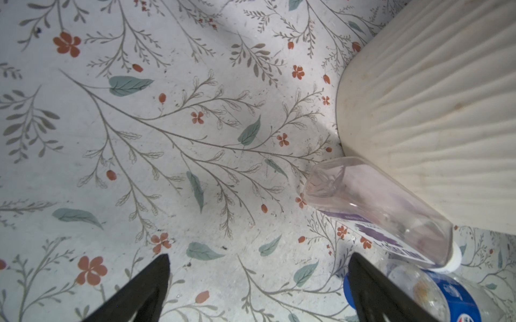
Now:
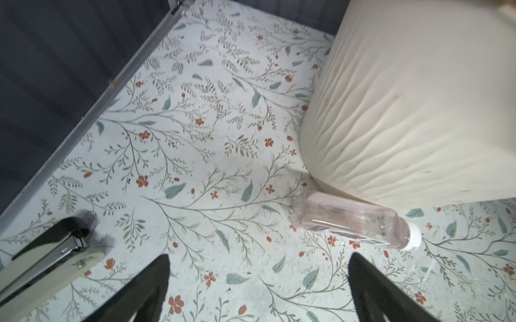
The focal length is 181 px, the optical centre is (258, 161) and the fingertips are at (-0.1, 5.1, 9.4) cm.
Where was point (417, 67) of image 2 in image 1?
out of view
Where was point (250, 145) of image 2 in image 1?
[270, 64]
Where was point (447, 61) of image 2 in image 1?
out of view
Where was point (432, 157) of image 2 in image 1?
out of view
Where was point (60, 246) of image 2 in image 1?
out of view
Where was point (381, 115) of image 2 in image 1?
out of view
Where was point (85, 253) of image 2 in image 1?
out of view
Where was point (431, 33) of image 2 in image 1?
out of view
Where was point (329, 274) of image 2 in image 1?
[328, 273]
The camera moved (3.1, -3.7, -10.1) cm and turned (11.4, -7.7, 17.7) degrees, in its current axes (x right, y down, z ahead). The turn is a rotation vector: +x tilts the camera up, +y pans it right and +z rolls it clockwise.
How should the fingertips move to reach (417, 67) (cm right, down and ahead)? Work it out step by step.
In image 1: out of view, so can't triangulate
Estimated depth ≈ 10.8 cm
Right of the camera ≈ 9.5 cm
Down from the camera ≈ -5.3 cm
From the fingertips = (right, down, depth) - fingertips = (9.5, -5.3, 10.8) - (-0.1, 5.1, 9.4) = (9.6, -10.4, 1.4) cm
Between the fingers? no
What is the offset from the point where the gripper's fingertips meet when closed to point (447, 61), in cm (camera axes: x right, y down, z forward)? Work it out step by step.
In image 1: out of view, so can't triangulate
Estimated depth ≈ 9.6 cm
Right of the camera ≈ 10.0 cm
Down from the camera ≈ -5.0 cm
From the fingertips = (right, down, depth) - fingertips = (10.0, -5.0, 9.6) - (-0.1, 5.1, 9.4) = (10.1, -10.1, 0.2) cm
Between the fingers? no
